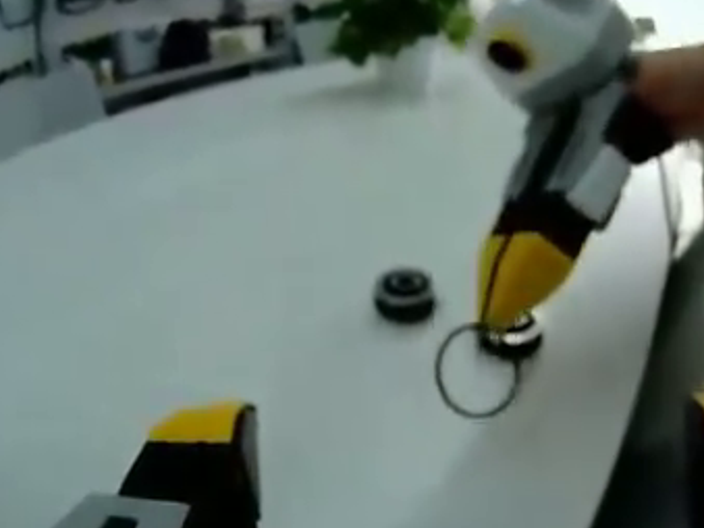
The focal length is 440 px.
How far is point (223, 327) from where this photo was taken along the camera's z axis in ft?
1.01

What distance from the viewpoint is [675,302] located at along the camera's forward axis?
293mm

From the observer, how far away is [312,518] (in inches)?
7.23

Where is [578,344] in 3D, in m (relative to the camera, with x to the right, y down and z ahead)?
(0.141, 0.055, 0.254)

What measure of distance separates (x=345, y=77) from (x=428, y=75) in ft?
1.04

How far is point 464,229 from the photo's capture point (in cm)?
39.3

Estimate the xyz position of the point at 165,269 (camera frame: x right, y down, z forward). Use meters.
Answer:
(-0.171, 0.009, 0.377)

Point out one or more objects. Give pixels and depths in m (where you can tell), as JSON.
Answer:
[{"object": "green plant", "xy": [391, 15], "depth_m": 0.785}, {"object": "ring", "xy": [476, 371]}]

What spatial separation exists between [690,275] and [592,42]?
0.25 meters

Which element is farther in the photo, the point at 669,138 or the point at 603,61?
the point at 669,138

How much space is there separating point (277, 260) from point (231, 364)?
0.399 feet

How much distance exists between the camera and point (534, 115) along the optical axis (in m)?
0.23

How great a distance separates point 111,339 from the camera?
0.976ft

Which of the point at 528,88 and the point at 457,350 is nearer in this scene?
the point at 528,88

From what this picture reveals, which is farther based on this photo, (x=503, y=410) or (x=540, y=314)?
(x=540, y=314)

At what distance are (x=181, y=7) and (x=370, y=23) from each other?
7.161 ft

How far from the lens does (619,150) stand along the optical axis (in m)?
0.17

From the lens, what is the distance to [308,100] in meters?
0.91
